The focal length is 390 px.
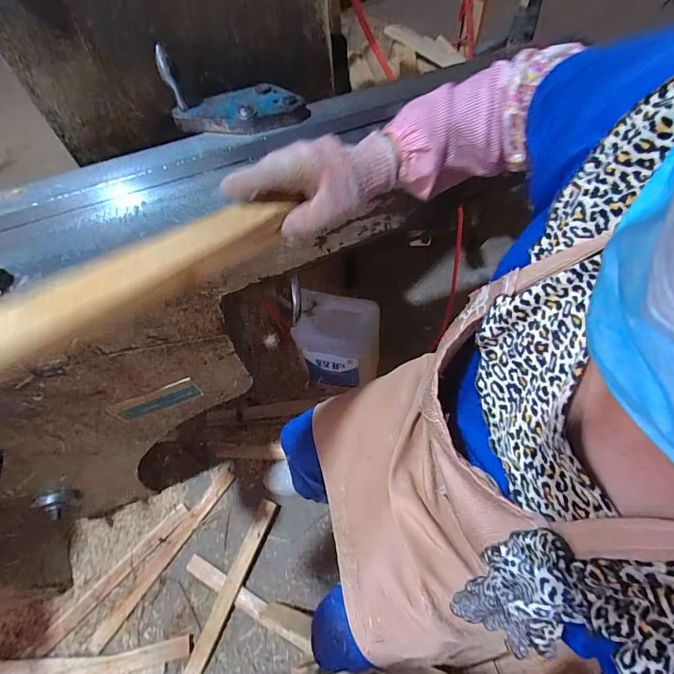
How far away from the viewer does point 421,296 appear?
139.2cm

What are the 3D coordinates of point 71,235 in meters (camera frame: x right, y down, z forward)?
(-0.352, -0.135, 0.512)

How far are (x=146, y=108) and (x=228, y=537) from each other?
98.8cm

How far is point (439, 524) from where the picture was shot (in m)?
0.571

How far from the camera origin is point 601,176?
0.224 metres

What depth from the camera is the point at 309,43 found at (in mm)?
605

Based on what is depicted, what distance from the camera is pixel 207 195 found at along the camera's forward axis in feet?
1.740

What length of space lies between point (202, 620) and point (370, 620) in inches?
24.21

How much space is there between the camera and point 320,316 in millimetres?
1002

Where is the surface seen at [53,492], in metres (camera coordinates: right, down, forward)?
(-0.641, 0.350, 0.872)

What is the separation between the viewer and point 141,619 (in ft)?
3.090

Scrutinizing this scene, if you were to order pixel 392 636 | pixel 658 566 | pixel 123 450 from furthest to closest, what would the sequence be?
pixel 123 450, pixel 392 636, pixel 658 566

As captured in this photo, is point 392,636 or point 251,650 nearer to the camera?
point 392,636

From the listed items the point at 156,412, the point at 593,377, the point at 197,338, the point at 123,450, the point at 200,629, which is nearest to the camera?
the point at 593,377

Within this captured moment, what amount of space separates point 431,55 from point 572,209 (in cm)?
116.5

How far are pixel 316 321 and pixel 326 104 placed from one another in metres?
0.530

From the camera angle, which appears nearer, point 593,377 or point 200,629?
point 593,377

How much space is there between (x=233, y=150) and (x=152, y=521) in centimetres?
99.2

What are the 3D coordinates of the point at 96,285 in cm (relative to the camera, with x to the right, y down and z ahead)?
(-17.7, -3.8, 28.5)

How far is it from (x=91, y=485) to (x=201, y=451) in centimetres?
31.1

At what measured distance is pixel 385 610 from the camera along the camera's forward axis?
53.3 centimetres

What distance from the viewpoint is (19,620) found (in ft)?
3.079

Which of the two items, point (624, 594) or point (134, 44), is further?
point (134, 44)
